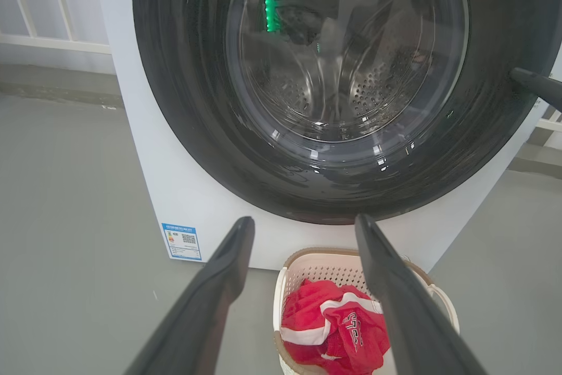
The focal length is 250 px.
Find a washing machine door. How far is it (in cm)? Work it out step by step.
Pixel: (189, 130)
Edges: (162, 112), (527, 112)
Size in the image = 527 − 162 = 365 px
Real size ≈ 48.9 cm
Distance = focal length × real size ÷ size in the image = 250 × 48.9 ÷ 365 = 33.5 cm
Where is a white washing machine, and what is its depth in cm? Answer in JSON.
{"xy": [172, 182], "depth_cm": 44.7}
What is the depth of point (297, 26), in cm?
32.5
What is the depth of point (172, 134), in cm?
38.8
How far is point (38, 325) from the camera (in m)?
0.412
